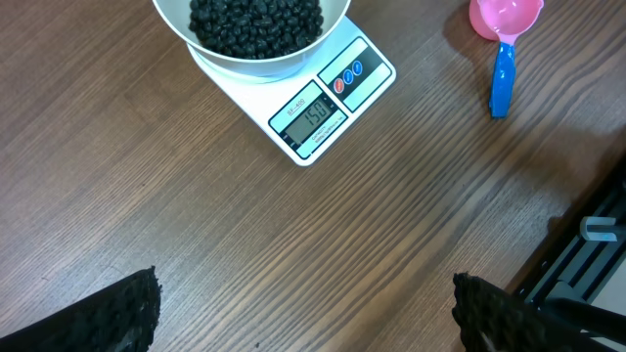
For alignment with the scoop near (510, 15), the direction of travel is right.
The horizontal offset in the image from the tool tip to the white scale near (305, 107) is 0.9 cm left.
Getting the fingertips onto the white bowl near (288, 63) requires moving 2.2 cm left, 4.1 cm up and 21.0 cm forward.
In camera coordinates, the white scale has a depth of 32.8 cm.
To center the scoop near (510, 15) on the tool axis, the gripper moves 22.3 cm right and 8.0 cm up.
